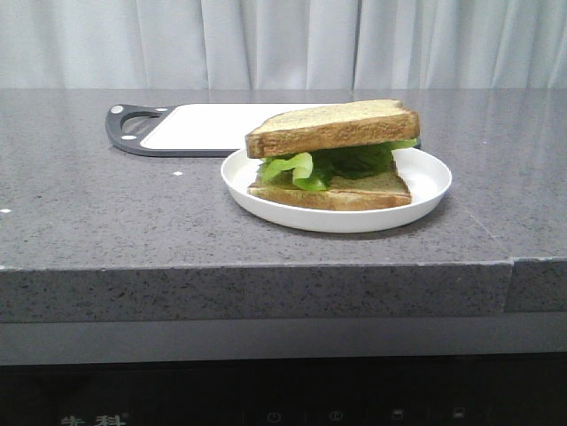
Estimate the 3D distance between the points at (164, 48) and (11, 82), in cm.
30.5
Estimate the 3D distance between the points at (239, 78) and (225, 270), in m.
0.645
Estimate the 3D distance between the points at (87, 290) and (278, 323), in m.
0.125
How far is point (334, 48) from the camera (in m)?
0.815
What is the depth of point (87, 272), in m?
0.260
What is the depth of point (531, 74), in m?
0.875
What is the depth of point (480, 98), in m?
0.879
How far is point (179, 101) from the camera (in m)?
0.851
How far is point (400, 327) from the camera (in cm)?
30.7
